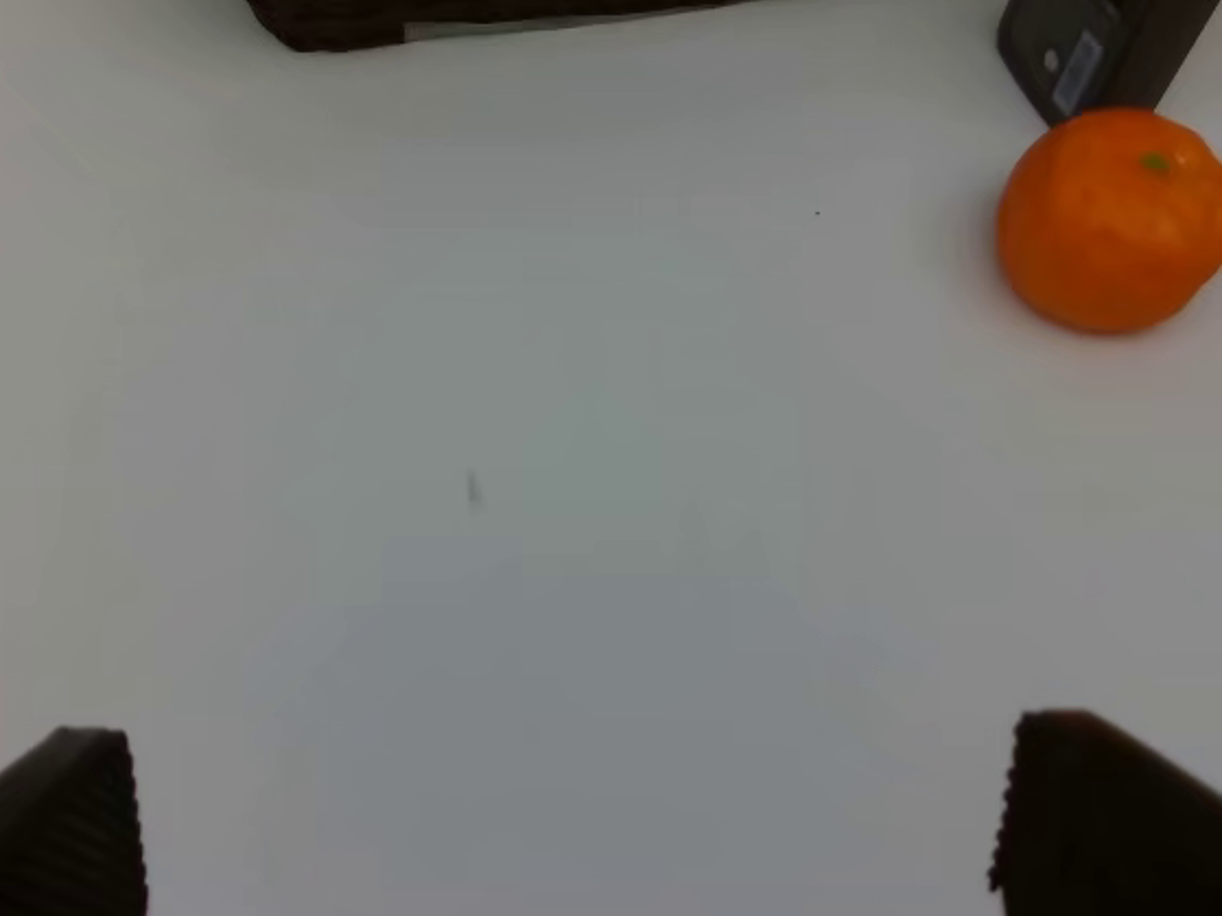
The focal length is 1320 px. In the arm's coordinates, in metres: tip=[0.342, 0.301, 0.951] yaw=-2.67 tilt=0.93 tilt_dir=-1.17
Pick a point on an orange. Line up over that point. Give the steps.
Orange: at (1111, 221)
Going straight down, the gripper lands: below the picture
Gap right in the picture ~ 0.203 m
Gap up in the picture ~ 0.237 m
Picture right, in the arm's axes = (cos(yaw), sin(yaw)) = (cos(-2.67), sin(-2.67)) = (-0.891, -0.454)
Picture up, in the arm's axes = (-sin(yaw), cos(yaw)) = (0.454, -0.891)
Move = gap right * picture right + gap up * picture up = 0.203 * (-0.891, -0.454) + 0.237 * (0.454, -0.891) = (-0.073, -0.303) m
Goal = tip + move = (0.342, 0.301) + (-0.073, -0.303) = (0.269, -0.002) m
Length of the move = sqrt((-0.073)**2 + (-0.303)**2) = 0.312 m
Lined up before the move (within 0.02 m)? 0.312 >= 0.02, so no
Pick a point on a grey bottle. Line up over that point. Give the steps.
Grey bottle: at (1115, 3)
Going straight down, the gripper lands: below the picture
Gap right in the picture ~ 0.213 m
Gap up in the picture ~ 0.316 m
Picture right, in the arm's axes = (cos(yaw), sin(yaw)) = (cos(-2.67), sin(-2.67)) = (-0.891, -0.454)
Picture up, in the arm's axes = (-sin(yaw), cos(yaw)) = (0.454, -0.891)
Move = gap right * picture right + gap up * picture up = 0.213 * (-0.891, -0.454) + 0.316 * (0.454, -0.891) = (-0.046, -0.378) m
Goal = tip + move = (0.342, 0.301) + (-0.046, -0.378) = (0.296, -0.077) m
Length of the move = sqrt((-0.046)**2 + (-0.378)**2) = 0.381 m
Lined up before the move (within 0.02 m)? 0.381 >= 0.02, so no
